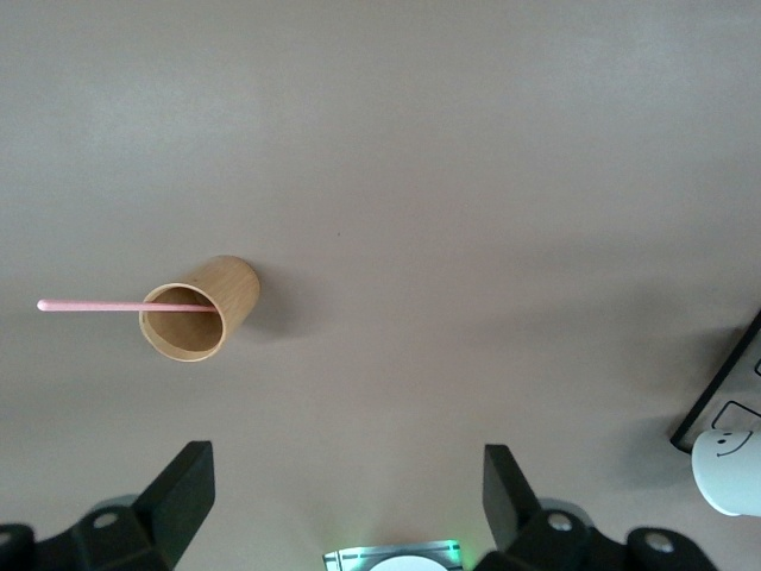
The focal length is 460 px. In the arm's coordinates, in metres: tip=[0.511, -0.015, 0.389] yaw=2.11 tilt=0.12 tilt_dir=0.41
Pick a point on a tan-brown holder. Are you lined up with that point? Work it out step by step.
Tan-brown holder: pixel (226, 284)
Going straight down, the gripper lands at: (376, 259)
Gap right in the image ≈ -0.151 m
Gap up in the image ≈ -0.010 m
Image right, in the arm's axes = (cos(yaw), sin(yaw)) = (cos(2.11), sin(2.11)) = (-0.513, 0.858)
Image up, in the arm's axes = (-sin(yaw), cos(yaw)) = (-0.858, -0.513)
Move = gap right * image right + gap up * image up = -0.151 * (-0.513, 0.858) + (-0.010) * (-0.858, -0.513) = (0.086, -0.124) m
New position = tip + move = (0.511, -0.015) + (0.086, -0.124) = (0.597, -0.139) m
Length of the move = sqrt(0.086^2 + (-0.124)^2) = 0.151 m
Lined up (within 0.02 m)? 0.151 >= 0.02, so no
